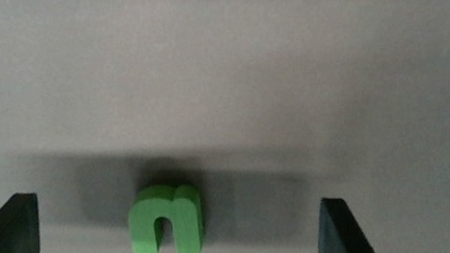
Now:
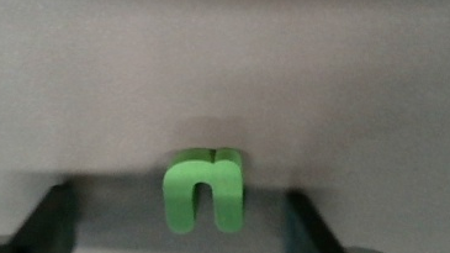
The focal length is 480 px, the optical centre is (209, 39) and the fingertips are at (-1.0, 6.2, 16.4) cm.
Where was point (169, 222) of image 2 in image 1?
[134, 250]
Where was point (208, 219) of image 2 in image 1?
[171, 248]
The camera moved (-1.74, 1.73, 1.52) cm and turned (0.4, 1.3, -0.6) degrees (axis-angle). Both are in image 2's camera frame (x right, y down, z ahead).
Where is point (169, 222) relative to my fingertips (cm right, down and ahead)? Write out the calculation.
Same point in image 1: (134, 250)
Lens distortion: small
With the camera's turn undone = (134, 250) rotated by (-0.4, -1.3, 0.6) degrees = (120, 254)
Shift in x = 120 - 169 = -49 px
Pixels from centre = 120 - 209 = -89 px
Depth = (focal length * move right - pixels from centre * move ahead) / shift = (480 * (-1.74) - (-89) * 1.52) / (-49) = (-835.2 - (-135.28)) / (-49) = -699.92 / (-49) = 14.3 cm
Right of the camera = (x - centre x) * depth / focal length = (169 - 209) * 14.3 / 480 = -1.2 cm
Down from the camera = (y - centre y) * depth / focal length = (222 - 39) * 14.3 / 480 = 5.5 cm
From the fingertips = (right, down, depth) - fingertips = (-1.2, 5.5, 14.3) - (-1.0, 6.2, 16.4) = (-0.2, -0.7, -2.1) cm
Between the fingers? yes
